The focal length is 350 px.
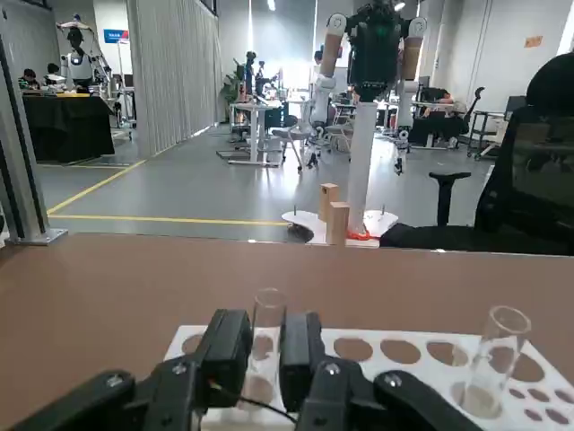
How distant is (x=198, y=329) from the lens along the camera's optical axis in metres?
0.215

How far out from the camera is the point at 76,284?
42.3 cm

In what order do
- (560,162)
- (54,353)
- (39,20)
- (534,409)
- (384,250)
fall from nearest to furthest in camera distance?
(534,409) → (54,353) → (384,250) → (560,162) → (39,20)

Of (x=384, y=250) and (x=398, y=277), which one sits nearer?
(x=398, y=277)

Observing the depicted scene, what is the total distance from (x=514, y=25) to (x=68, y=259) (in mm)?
7087

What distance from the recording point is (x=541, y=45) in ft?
17.023

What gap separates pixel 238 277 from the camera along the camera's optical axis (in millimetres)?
455

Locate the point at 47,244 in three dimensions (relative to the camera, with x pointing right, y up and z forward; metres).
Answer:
(-0.359, -0.038, 0.511)

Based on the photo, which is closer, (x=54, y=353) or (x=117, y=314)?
(x=54, y=353)

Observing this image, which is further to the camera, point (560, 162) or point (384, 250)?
point (560, 162)

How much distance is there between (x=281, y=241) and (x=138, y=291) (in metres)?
1.950

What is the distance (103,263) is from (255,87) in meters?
5.144

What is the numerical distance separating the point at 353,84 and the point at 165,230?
1.584 m

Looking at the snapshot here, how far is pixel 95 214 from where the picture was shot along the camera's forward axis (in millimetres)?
2675

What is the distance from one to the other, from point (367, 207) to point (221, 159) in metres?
2.339

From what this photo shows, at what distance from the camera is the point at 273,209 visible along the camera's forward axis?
2.936 meters

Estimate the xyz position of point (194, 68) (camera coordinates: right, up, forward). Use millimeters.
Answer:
(-1704, 2680, 6151)

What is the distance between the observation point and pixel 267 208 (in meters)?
2.931

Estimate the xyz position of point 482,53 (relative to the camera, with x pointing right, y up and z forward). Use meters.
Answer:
(3.362, 2.885, 5.985)

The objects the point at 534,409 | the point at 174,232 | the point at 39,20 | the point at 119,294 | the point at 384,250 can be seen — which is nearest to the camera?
the point at 534,409

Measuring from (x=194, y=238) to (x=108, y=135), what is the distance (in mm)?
4619

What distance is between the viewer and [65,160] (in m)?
3.989

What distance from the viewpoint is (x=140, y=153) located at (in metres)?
4.577
